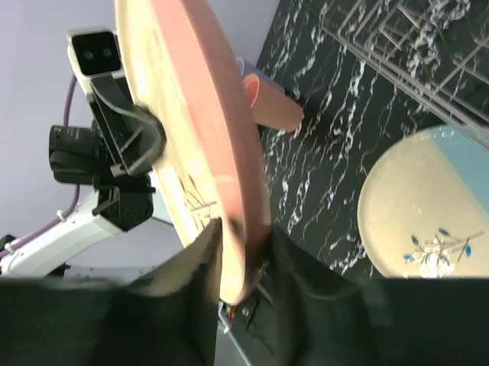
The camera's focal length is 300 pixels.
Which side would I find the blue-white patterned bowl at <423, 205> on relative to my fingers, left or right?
Right

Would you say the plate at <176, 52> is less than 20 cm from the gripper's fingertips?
Yep

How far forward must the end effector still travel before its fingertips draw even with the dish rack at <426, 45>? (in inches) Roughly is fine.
Approximately 14 in

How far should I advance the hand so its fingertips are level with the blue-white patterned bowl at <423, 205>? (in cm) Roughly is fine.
Approximately 14 cm

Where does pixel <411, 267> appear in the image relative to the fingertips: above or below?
Below

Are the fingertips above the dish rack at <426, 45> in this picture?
Nope

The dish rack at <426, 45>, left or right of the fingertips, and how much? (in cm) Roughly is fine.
26 cm to the right

